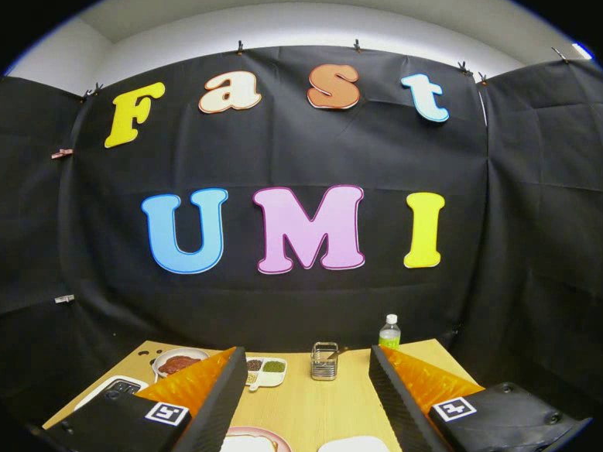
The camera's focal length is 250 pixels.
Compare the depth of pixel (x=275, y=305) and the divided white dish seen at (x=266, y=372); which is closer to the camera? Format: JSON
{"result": "divided white dish seen at (x=266, y=372)"}
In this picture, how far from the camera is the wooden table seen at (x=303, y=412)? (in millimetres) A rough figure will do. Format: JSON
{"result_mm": 452}
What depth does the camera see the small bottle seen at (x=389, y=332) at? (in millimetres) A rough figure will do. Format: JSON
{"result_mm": 598}
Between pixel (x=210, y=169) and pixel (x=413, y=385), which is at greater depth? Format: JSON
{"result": "pixel (x=210, y=169)"}
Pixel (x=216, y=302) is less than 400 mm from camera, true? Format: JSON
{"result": false}
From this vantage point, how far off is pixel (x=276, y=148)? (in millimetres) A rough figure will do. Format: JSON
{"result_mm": 837}
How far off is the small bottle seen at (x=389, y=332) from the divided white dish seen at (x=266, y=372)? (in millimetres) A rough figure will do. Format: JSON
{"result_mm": 387}
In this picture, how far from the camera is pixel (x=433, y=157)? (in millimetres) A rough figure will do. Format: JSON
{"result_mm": 859}
